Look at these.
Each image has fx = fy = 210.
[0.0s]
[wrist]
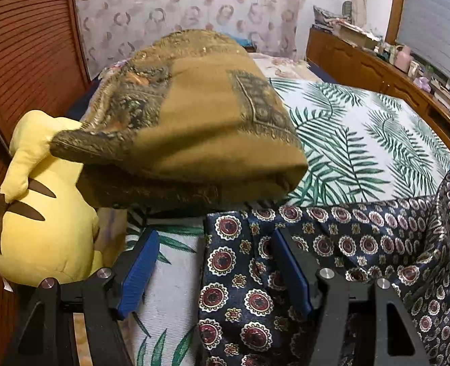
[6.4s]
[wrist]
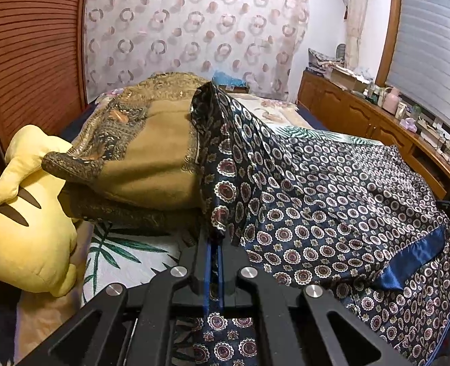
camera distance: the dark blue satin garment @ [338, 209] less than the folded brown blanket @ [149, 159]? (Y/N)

N.

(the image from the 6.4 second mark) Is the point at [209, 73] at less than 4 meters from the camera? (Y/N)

Y.

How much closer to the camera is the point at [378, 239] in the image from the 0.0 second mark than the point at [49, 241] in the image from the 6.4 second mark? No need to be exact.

0.15 meters.

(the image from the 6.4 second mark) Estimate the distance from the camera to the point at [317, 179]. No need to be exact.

0.26 meters.

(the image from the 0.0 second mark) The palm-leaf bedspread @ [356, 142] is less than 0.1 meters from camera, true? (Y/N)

N.

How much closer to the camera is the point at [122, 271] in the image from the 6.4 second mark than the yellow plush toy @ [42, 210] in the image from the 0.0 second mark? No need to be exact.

0.10 meters.

